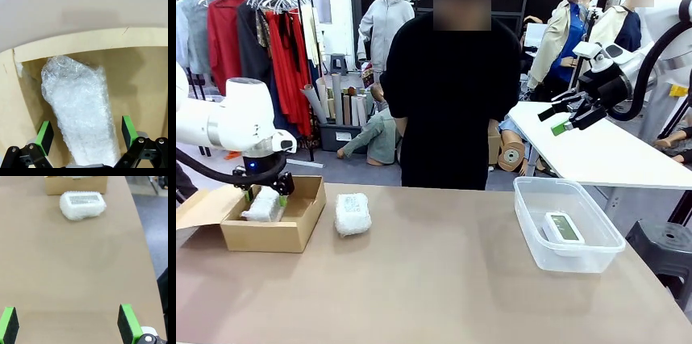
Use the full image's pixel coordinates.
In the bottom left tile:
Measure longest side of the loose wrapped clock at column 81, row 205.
0.16 metres.
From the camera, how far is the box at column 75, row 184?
0.70 metres.
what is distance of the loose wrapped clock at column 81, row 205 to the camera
0.62 metres.
